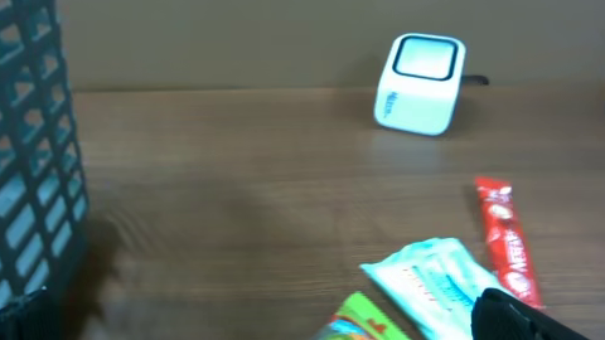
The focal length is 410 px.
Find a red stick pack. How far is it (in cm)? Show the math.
Position in the image: (507, 247)
Edge pixels: (488, 248), (523, 238)
Apparent span = √((523 − 488)² + (248 − 238)²) = 36 px
True span ≈ 3.1 cm
Depth = focal length × true span / apparent span = 410 × 3.1 / 36 = 35.3 cm
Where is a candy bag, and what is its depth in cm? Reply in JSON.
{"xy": [431, 278], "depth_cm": 28.4}
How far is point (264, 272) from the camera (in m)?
0.33
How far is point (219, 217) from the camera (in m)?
0.38
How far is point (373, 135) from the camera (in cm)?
50.4
